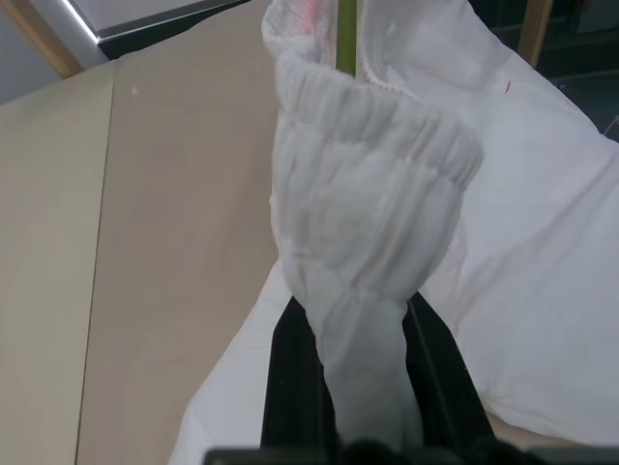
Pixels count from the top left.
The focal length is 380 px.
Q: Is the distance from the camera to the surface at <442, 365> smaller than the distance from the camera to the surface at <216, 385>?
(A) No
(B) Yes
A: B
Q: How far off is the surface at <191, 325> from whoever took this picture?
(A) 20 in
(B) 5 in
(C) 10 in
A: C
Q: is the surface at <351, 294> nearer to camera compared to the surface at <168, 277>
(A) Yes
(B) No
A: A
